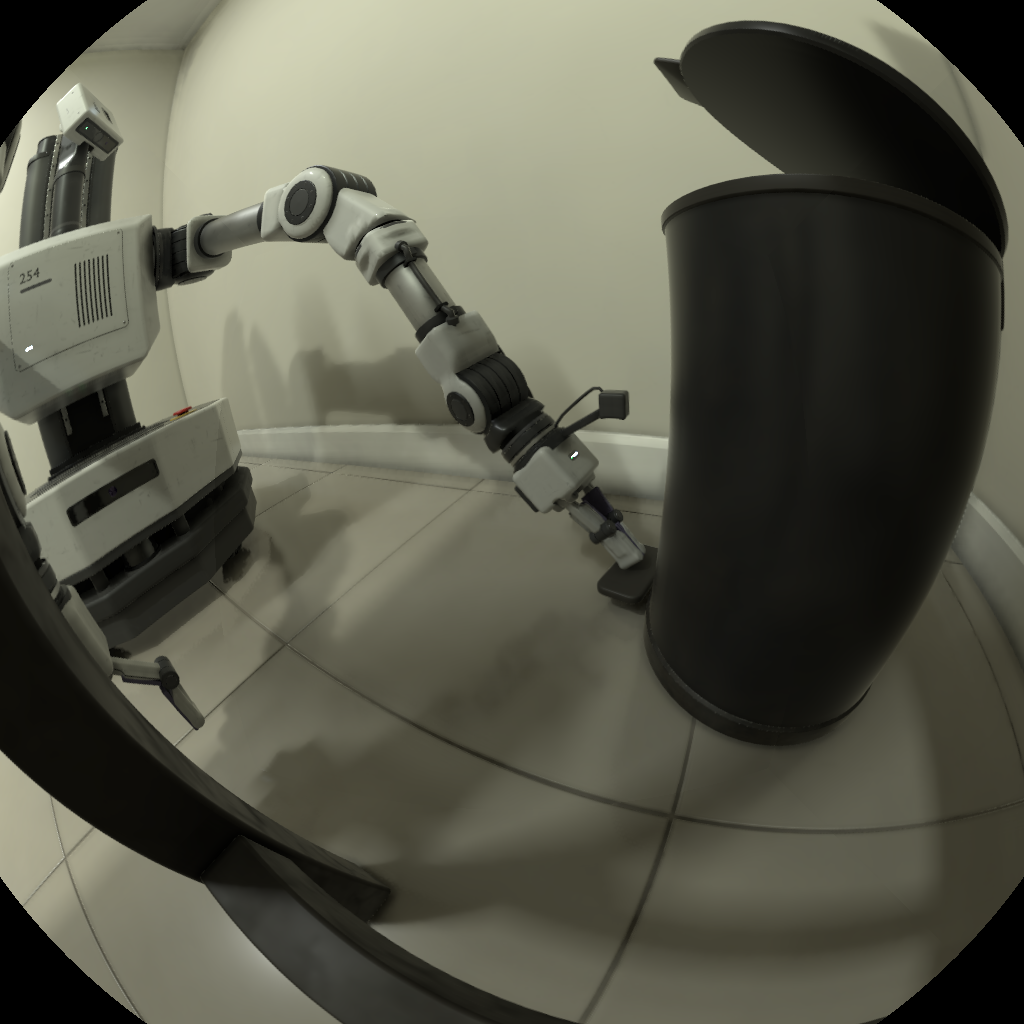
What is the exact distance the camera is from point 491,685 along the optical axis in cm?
30.3

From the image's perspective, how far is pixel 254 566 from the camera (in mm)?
499

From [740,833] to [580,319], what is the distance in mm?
605

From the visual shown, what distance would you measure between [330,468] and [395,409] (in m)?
0.270

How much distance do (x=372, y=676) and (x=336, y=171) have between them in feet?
1.729

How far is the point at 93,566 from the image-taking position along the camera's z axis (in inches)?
9.65

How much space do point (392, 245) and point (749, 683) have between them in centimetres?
47.1

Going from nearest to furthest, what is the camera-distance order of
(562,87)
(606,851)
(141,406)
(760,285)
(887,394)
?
(887,394)
(760,285)
(606,851)
(562,87)
(141,406)

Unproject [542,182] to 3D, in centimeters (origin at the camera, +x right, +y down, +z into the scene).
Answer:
(4.5, -48.5, 40.9)

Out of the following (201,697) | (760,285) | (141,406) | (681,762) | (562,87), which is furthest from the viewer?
(141,406)

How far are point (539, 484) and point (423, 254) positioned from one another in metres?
0.266

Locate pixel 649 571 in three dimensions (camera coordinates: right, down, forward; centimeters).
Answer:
(14.1, 6.1, 36.8)

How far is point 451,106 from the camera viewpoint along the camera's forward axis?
37.1 centimetres

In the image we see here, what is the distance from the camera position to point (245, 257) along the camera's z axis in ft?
2.391

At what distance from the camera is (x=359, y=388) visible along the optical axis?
0.757 m

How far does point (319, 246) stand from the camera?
61.9cm

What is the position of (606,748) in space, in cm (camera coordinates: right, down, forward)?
(7.0, 17.6, 23.8)

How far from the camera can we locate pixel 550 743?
9.77 inches

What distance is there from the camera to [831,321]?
0.332 feet

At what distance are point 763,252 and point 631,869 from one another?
338mm

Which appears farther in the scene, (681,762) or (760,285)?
(681,762)

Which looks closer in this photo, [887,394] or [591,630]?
[887,394]

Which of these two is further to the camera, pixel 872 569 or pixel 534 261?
pixel 534 261
